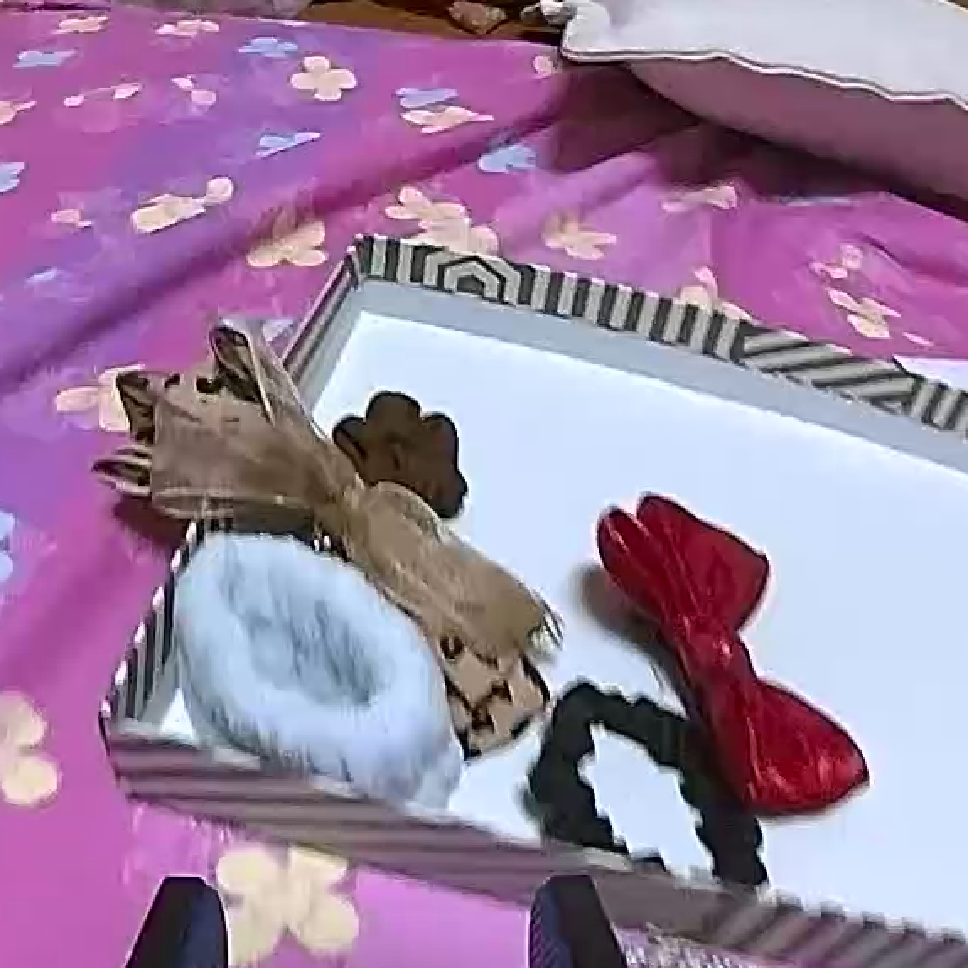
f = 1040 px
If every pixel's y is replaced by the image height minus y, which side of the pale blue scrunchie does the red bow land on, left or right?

right

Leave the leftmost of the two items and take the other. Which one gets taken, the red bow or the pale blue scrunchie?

the red bow

